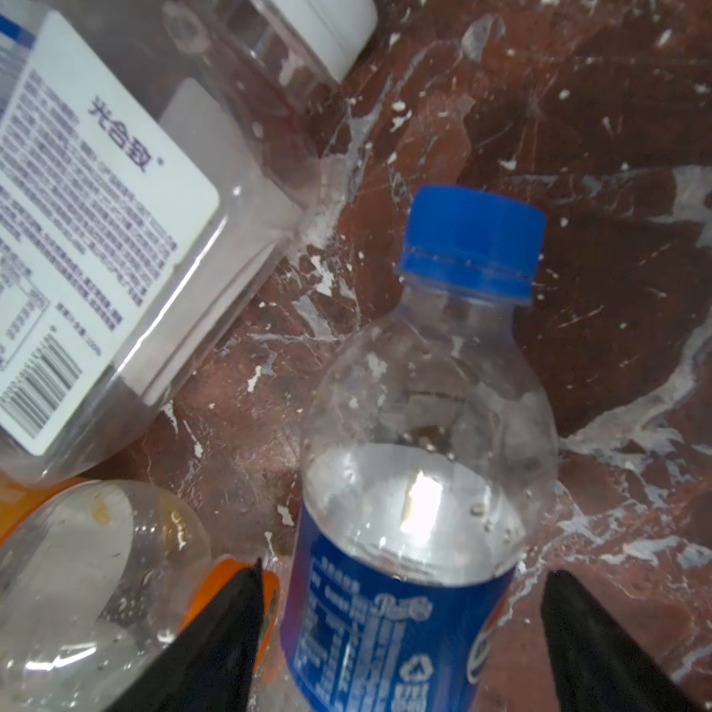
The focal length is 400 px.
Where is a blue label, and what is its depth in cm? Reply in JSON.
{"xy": [386, 644], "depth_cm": 8.4}
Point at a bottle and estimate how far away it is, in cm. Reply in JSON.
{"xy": [46, 587], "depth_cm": 11.5}
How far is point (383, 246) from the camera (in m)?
0.125
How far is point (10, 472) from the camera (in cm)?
11.8
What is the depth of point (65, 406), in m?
0.109
